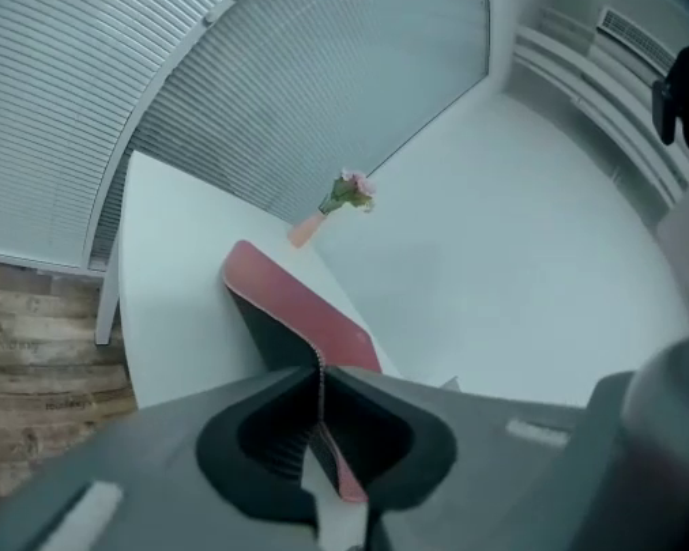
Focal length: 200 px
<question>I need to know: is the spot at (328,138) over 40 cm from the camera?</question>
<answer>Yep</answer>
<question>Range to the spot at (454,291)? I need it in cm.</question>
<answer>The camera is 119.1 cm from the spot at (454,291).</answer>
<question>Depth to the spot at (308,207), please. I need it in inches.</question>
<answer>I'd estimate 43.8 in.</answer>
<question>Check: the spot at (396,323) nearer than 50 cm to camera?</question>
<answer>Nope</answer>
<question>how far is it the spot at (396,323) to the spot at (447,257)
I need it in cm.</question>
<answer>The distance is about 50.1 cm.</answer>
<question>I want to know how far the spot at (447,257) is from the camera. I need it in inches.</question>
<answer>Approximately 46.9 in.</answer>
